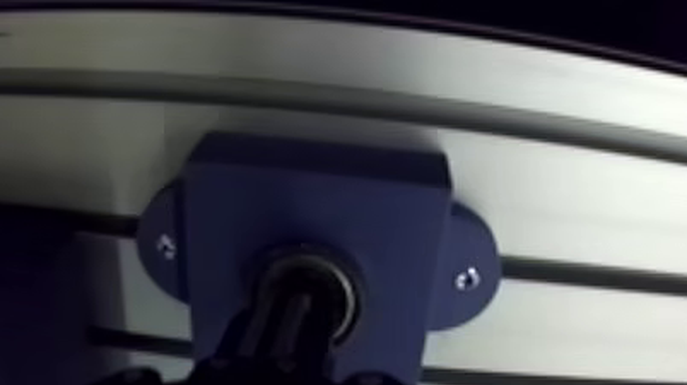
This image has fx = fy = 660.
From the look of it, the point at (228, 43) is seven inches from the camera.
Seen from the camera, the point at (55, 360) lies at a depth of nine inches.
From the viewpoint of this photo, the point at (195, 284) is eight inches away.
When the point at (339, 240) and the point at (463, 382) are compared by distance to the camera, the closer is the point at (339, 240).
The camera sees the point at (274, 86) at a depth of eight inches.
The point at (64, 124) has a depth from the camera of eight inches.
